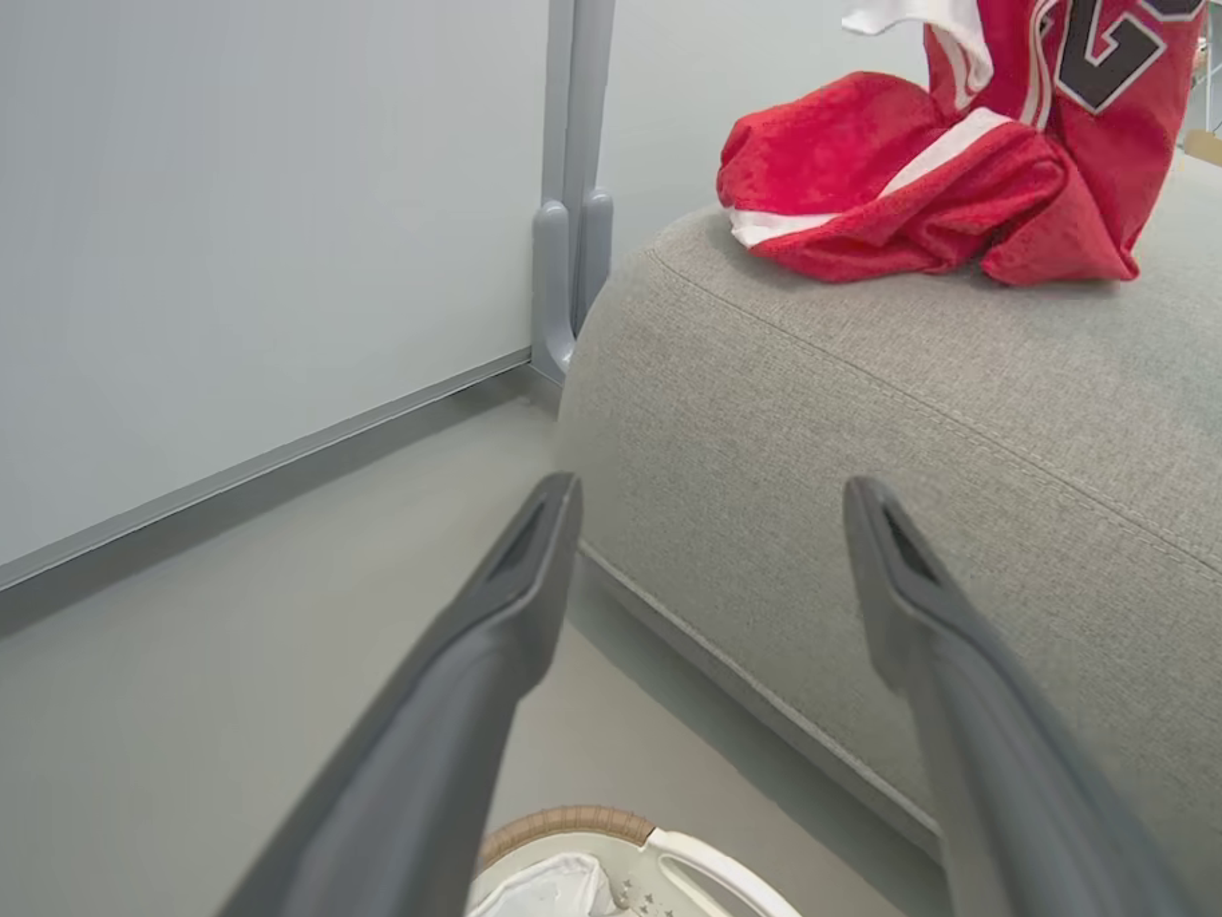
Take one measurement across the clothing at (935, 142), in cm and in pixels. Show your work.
True span ≈ 23.0 cm
Endpoints: (727, 142), (1173, 142)
Apparent span = 1173 - 727 = 446 px
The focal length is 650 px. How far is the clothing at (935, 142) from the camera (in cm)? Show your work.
Distance from the camera = focal length × true span / apparent span = 650 × 23.0 / 446 = 33.5 cm
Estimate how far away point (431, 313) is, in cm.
60.1
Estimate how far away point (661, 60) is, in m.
0.664
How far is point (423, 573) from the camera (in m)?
0.561
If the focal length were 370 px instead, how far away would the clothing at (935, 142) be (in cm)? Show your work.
Distance from the camera = focal length × true span / apparent span = 370 × 23.0 / 446 = 19.1 cm
